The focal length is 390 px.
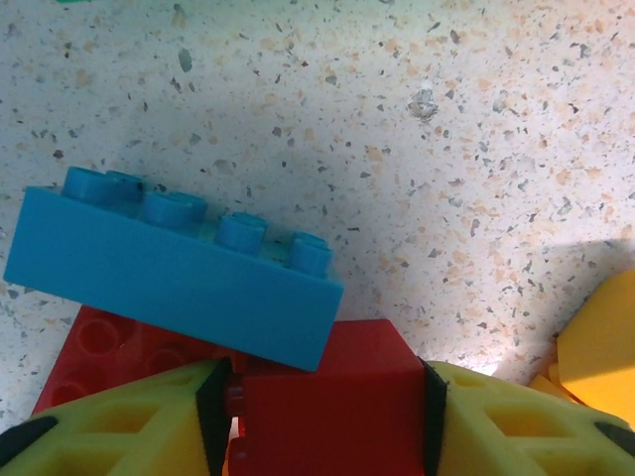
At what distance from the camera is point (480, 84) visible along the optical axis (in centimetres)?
10.4

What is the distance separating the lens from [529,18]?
0.103m

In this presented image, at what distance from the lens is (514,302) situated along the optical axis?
113 millimetres

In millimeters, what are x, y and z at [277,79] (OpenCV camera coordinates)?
(-11, -41, 101)

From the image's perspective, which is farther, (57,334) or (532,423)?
(57,334)

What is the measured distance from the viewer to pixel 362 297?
11.0 cm

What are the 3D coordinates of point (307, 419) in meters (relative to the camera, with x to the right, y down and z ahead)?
(-0.002, 0.038, 0.081)

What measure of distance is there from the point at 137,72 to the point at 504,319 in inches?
4.83

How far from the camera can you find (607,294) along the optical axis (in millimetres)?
110

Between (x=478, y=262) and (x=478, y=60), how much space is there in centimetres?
5.5

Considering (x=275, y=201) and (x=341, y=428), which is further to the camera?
(x=275, y=201)

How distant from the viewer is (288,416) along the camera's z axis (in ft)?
0.264

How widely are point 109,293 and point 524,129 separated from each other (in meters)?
0.111

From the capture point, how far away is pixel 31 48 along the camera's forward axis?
0.096 m

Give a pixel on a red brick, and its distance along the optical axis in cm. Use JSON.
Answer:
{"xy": [332, 392], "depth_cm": 8.0}

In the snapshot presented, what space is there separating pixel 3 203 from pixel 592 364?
0.526 feet

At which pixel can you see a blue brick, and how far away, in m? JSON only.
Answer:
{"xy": [169, 268], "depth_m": 0.075}

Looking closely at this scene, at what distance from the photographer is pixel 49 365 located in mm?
107
